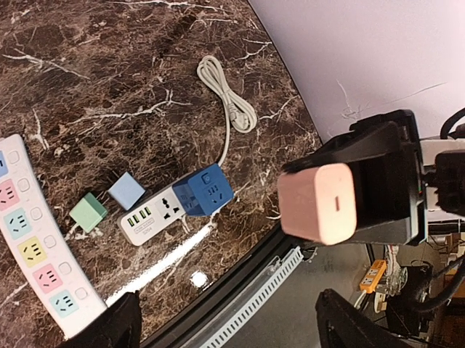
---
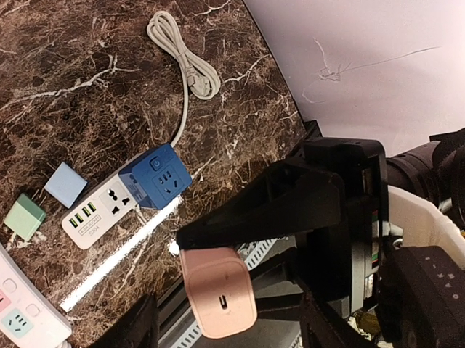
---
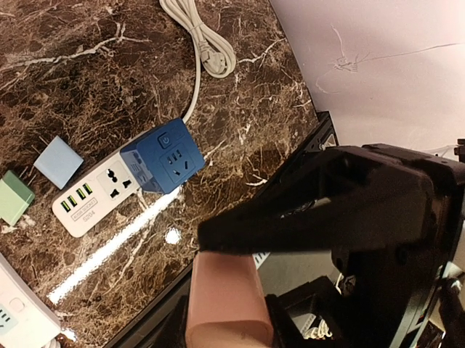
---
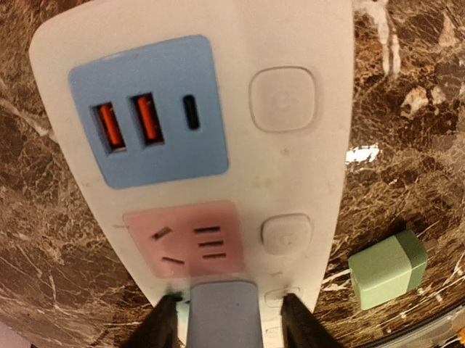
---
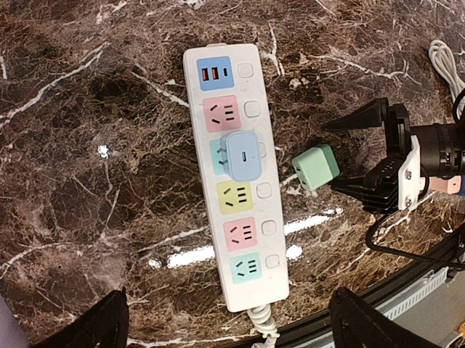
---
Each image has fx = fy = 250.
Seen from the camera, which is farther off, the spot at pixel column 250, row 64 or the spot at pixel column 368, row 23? The spot at pixel column 368, row 23.
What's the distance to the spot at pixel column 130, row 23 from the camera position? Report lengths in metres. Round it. 0.24 m.
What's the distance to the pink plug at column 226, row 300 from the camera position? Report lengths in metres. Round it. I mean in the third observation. 0.07 m.
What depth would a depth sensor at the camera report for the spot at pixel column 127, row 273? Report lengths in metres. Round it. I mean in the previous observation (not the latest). 0.13 m.
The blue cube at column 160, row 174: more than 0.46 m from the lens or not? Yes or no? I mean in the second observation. No.
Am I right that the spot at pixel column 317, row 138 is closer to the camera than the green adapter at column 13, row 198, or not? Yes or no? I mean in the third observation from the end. No.
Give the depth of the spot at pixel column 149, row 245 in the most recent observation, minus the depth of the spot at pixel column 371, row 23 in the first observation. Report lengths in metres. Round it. -0.21 m.
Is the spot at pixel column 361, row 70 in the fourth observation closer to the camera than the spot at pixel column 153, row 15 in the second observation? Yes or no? Yes.
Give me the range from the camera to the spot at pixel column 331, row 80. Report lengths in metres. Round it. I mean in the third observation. 0.60 m.
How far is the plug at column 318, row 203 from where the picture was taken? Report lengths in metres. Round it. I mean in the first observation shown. 0.12 m.
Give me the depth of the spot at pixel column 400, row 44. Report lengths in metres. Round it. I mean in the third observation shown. 0.42 m.
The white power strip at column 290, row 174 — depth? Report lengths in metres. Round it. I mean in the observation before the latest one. 0.06 m.
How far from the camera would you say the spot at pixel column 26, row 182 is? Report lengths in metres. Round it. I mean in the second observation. 0.24 m.
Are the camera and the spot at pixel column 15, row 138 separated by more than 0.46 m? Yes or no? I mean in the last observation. No.
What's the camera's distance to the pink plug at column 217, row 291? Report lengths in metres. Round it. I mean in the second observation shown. 0.10 m.
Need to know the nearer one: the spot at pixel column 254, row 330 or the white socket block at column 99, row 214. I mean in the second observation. The white socket block at column 99, row 214.
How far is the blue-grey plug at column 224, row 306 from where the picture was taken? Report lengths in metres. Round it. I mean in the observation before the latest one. 0.08 m.
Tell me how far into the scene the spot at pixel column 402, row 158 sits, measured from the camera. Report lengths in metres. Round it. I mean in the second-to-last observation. 0.10 m.
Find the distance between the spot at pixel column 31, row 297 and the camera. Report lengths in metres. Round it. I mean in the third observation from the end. 0.19 m.
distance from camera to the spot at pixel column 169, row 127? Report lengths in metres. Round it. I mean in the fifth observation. 0.26 m.
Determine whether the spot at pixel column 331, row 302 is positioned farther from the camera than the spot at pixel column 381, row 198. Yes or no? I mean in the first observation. No.
